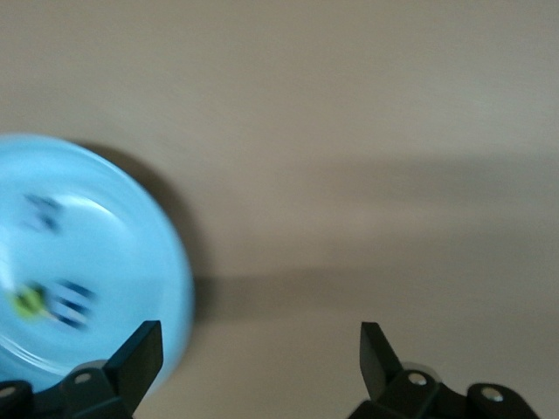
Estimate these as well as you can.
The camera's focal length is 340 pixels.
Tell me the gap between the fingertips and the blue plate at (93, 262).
Close to 15.6 cm.

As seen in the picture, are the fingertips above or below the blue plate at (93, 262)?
In the picture, the fingertips are below the blue plate at (93, 262).

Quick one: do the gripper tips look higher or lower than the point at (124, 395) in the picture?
The gripper tips are higher in the picture.

